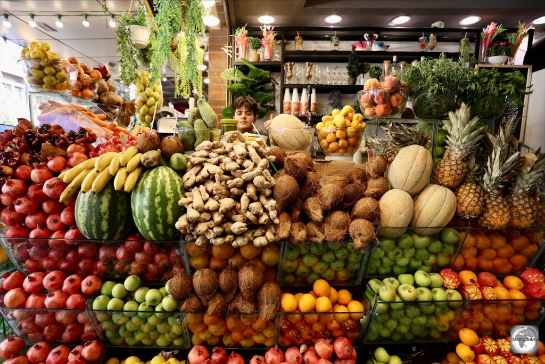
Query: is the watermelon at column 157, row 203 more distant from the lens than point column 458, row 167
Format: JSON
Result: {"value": false}
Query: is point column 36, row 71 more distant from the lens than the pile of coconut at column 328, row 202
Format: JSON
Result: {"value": true}
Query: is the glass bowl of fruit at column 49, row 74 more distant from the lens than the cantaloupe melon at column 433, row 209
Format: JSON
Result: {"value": true}
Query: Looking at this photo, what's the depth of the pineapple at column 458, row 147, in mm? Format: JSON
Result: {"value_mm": 1576}
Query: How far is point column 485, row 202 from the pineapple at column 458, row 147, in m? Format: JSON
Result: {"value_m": 0.28}
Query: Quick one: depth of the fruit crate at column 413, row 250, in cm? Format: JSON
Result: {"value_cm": 147}
